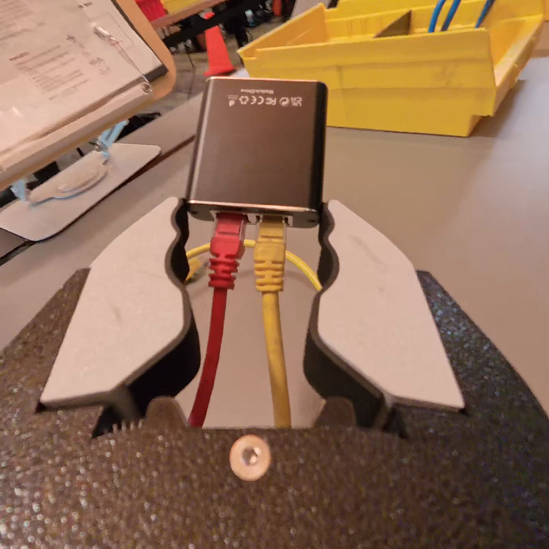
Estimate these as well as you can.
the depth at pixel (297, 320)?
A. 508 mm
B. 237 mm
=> B
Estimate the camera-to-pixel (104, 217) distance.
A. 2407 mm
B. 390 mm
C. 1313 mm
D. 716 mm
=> B
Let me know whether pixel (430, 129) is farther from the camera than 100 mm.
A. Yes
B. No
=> A
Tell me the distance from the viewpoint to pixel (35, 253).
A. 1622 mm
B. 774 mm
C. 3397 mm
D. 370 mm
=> D
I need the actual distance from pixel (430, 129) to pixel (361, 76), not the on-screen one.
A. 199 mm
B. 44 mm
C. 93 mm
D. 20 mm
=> C
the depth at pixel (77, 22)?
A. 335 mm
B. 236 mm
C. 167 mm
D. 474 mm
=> A
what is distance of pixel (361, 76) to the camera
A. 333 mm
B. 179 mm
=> A
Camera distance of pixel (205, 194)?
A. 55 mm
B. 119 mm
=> B
